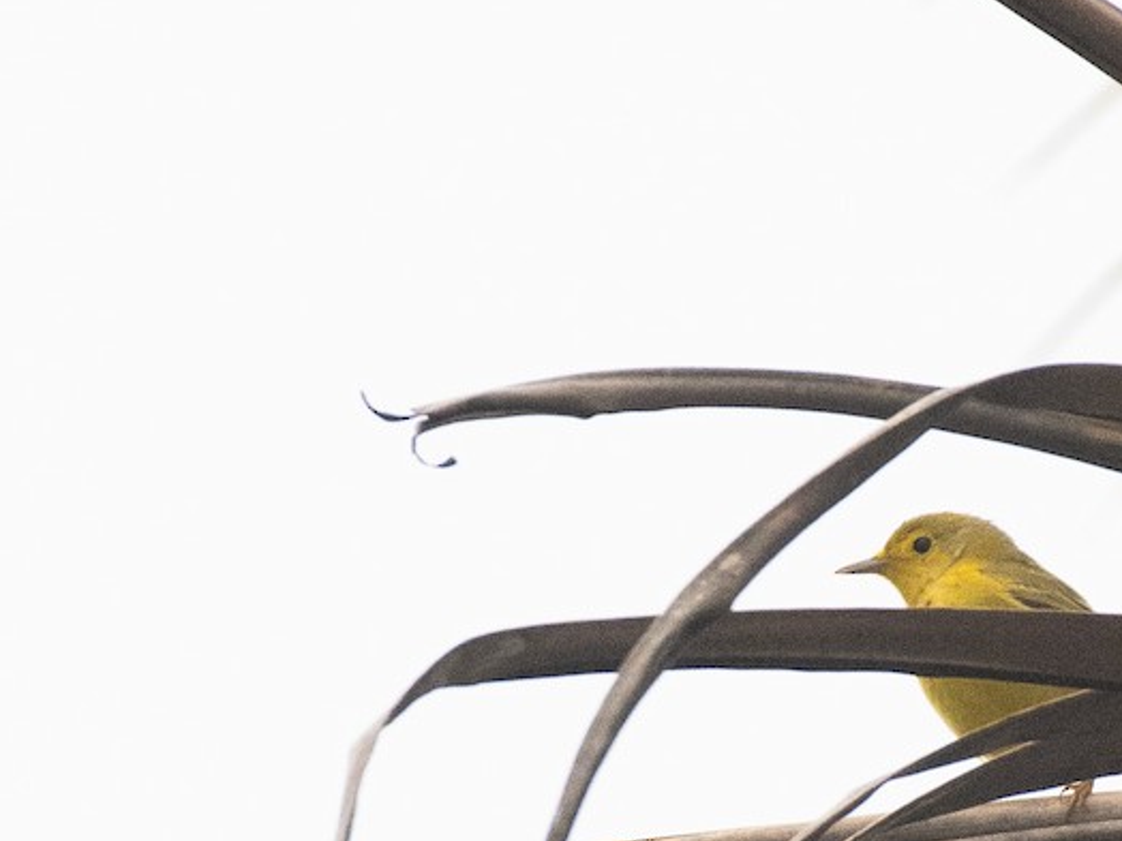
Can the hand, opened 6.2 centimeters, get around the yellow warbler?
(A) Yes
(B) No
A
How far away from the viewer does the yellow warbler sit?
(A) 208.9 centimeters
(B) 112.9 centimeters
B
